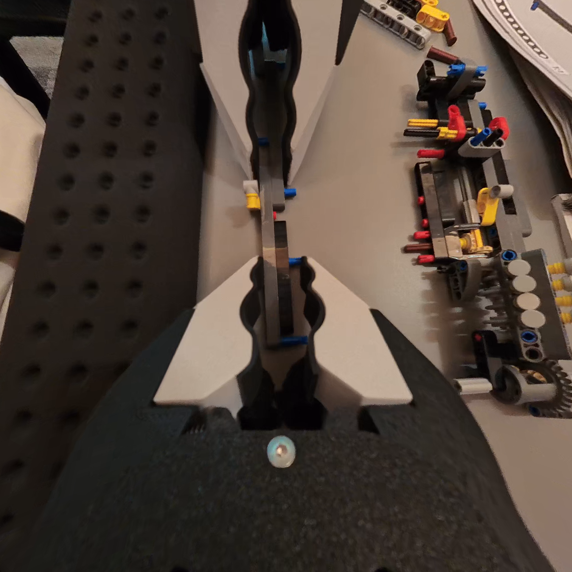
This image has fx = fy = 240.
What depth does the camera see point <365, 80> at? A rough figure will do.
18 centimetres.

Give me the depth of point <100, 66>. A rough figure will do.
16 centimetres.

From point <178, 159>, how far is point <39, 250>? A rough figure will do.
9 centimetres.

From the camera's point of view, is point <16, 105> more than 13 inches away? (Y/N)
N.

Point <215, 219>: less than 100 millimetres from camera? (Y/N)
N.

